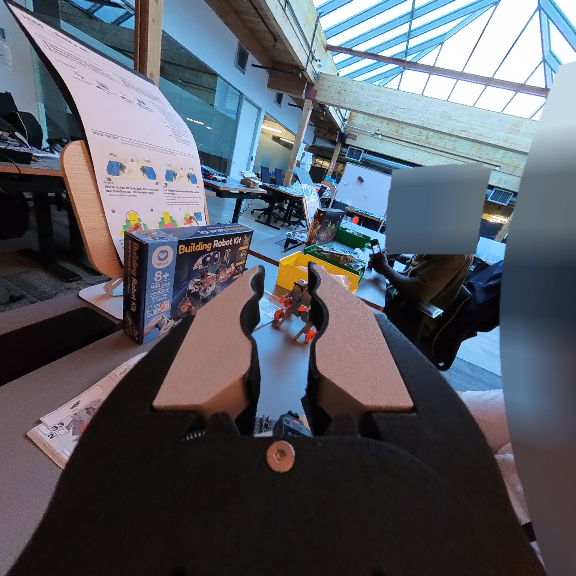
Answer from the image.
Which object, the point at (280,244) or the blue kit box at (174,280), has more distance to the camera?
The point at (280,244)

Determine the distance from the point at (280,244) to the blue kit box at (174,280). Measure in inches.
About 40.7 inches

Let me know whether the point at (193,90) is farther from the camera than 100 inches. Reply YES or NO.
YES

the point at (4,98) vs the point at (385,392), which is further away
The point at (4,98)

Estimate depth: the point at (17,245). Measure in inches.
About 73.5 inches

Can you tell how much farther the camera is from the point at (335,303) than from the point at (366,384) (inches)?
About 1.2 inches

